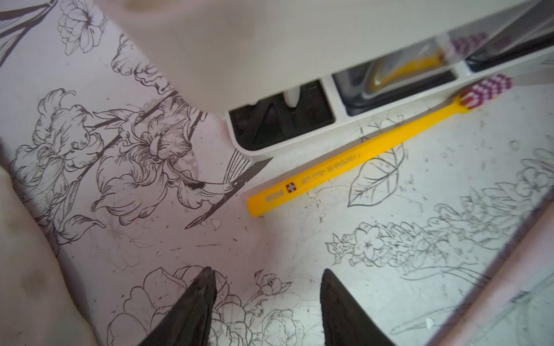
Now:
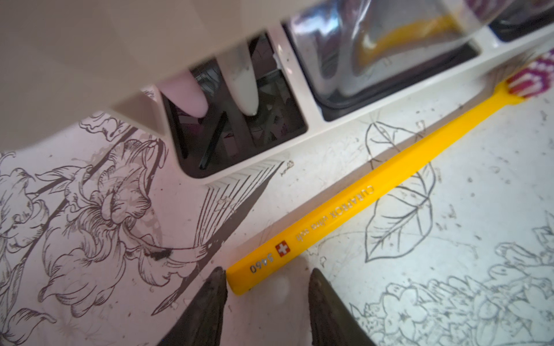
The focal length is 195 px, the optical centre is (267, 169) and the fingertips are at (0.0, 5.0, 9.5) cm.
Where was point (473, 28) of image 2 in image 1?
[455, 60]
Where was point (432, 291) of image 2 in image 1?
[389, 230]
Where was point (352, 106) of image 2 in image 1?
[368, 106]
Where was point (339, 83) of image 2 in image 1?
[362, 90]
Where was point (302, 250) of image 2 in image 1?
[304, 191]
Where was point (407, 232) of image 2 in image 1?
[379, 189]
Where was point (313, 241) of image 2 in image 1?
[313, 186]
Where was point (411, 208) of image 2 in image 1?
[384, 174]
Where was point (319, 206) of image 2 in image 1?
[320, 163]
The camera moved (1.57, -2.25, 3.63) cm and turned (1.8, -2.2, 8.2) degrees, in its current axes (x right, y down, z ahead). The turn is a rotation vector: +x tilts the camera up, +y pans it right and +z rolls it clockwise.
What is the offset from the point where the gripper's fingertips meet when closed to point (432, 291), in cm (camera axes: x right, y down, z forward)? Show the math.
Match in image 1: (389, 230)
Lens distortion: small
With the camera's turn undone = (389, 230) rotated by (-1.8, 2.2, -8.2) degrees = (409, 219)
Shift in y = 219 - 291 = -72 px
Pixels from centre = 219 - 169 = 50 px
Depth = (focal length * move down - pixels from centre * move ahead) / shift = (195 * (-2.25) - 50 * 3.63) / (-72) = (-438.75 - 181.5) / (-72) = -620.25 / (-72) = 8.6 cm
Right of the camera ~ 7.3 cm
Down from the camera ~ 5.1 cm
Offset = (right, down, depth) - fingertips = (7.3, 5.1, 8.6) - (0.0, 5.0, 9.5) = (7.3, 0.1, -0.9) cm
If I closed now, would that point be between the fingertips? no
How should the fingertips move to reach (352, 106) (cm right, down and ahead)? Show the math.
Match in image 1: (368, 106)
Lens distortion: small, but non-square pixels can throw off triangulation
Estimated depth ~ 9.0 cm
Right of the camera ~ 3.9 cm
Down from the camera ~ -2.7 cm
Offset = (right, down, depth) - fingertips = (3.9, -2.7, 9.0) - (0.0, 5.0, 9.5) = (3.9, -7.7, -0.5) cm
If I closed now, would that point be between the fingertips? no
